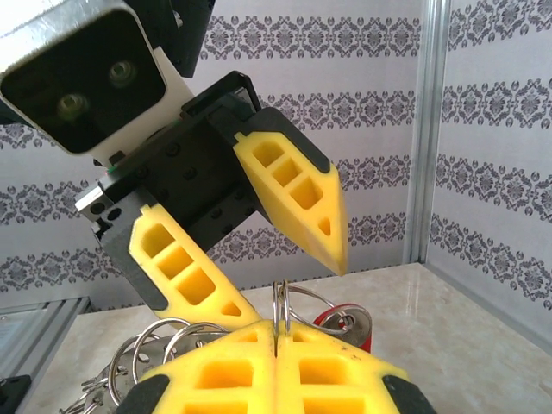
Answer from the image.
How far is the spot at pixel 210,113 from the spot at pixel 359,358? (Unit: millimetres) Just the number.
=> 115
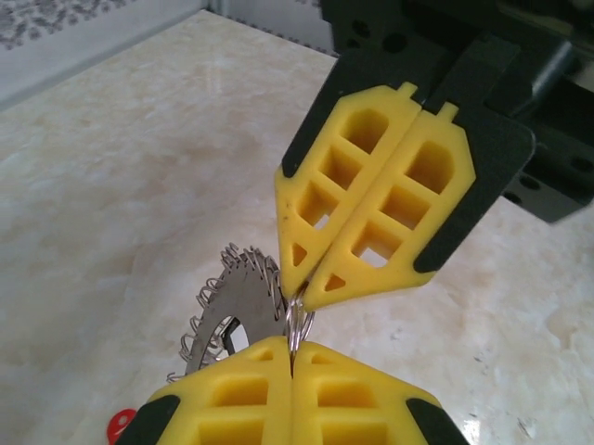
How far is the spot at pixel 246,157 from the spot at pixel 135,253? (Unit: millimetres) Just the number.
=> 170
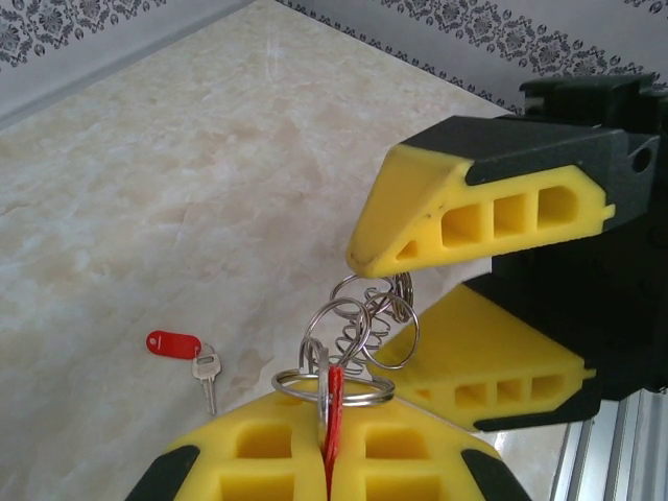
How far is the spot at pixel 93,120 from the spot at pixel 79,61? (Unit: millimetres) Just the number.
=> 123
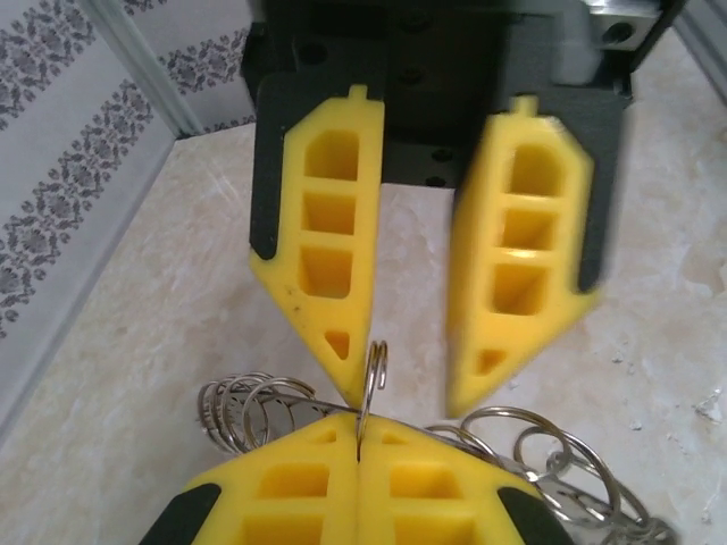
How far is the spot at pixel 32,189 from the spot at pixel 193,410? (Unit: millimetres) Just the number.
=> 369
